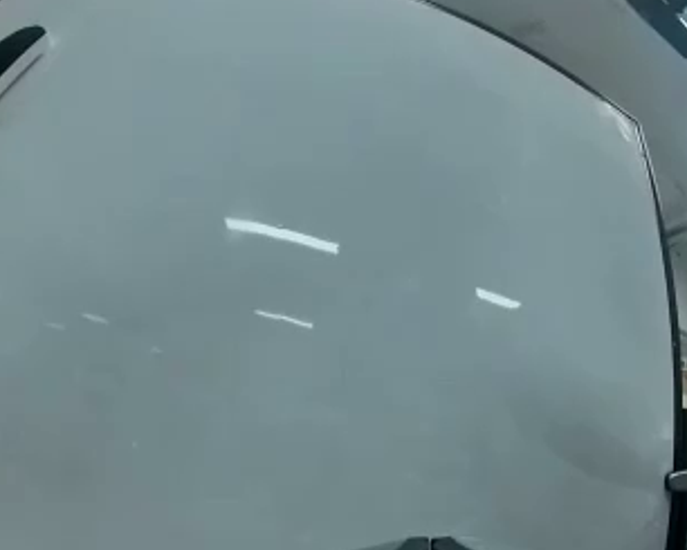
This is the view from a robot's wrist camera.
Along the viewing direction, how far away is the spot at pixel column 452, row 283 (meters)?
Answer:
0.284 m
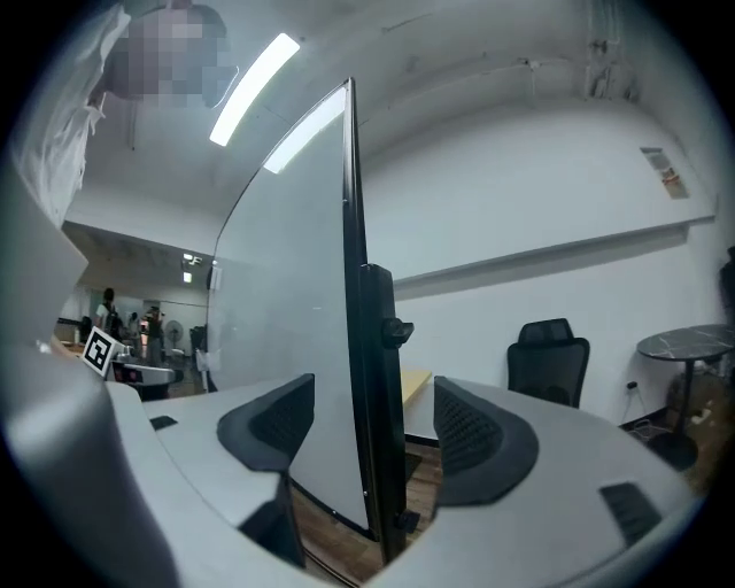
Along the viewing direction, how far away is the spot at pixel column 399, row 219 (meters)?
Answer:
1.570 m
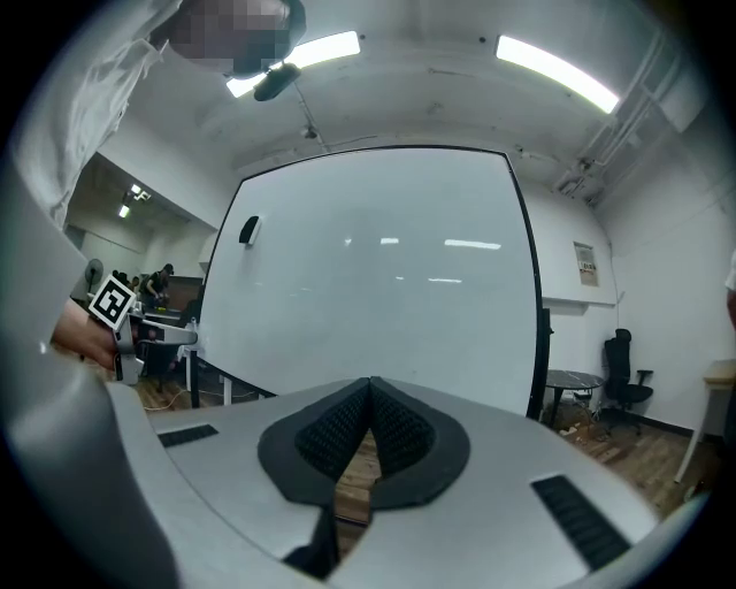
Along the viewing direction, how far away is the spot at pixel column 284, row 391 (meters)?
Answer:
0.439 m
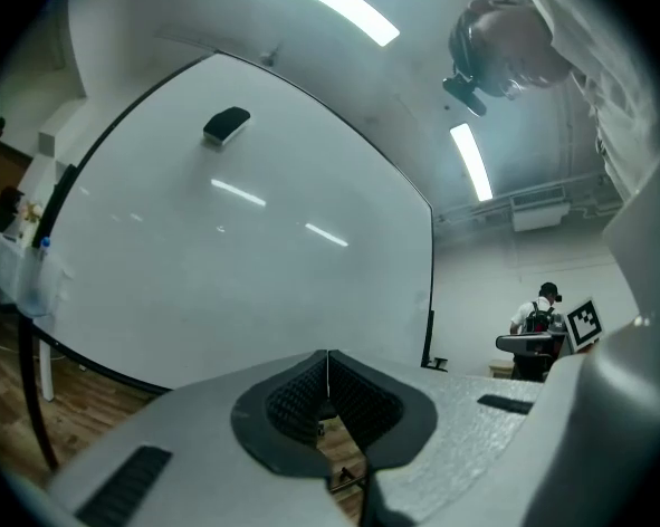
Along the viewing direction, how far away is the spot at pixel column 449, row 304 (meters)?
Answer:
2.910 m
